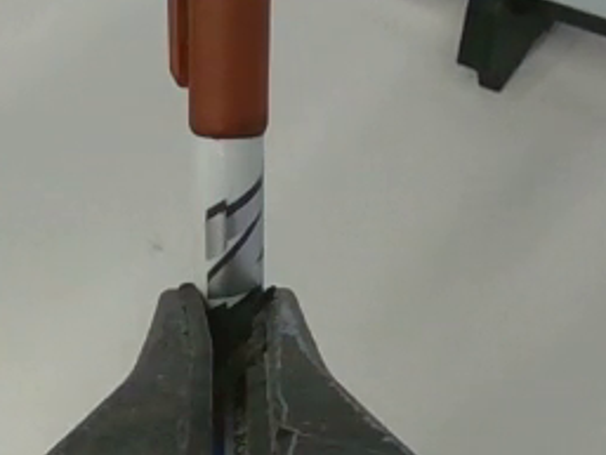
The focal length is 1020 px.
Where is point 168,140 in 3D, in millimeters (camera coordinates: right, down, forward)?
(-50, -32, 375)

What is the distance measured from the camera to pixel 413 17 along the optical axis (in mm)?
379

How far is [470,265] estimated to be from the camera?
0.314 metres

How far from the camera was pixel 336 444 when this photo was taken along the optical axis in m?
0.089

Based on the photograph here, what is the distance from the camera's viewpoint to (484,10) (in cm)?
33.4

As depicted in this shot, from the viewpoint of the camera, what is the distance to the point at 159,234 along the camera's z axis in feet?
1.150

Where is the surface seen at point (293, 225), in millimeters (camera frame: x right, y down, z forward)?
(-4, -1, 339)

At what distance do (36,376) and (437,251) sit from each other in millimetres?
135

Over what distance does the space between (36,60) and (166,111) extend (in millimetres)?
76

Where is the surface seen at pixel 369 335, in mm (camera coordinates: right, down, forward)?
(19, 32, 308)

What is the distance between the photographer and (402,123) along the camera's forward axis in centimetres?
35.2

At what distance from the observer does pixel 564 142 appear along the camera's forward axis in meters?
0.331

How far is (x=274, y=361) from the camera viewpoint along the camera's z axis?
0.365 ft

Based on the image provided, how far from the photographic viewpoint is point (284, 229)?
339 mm
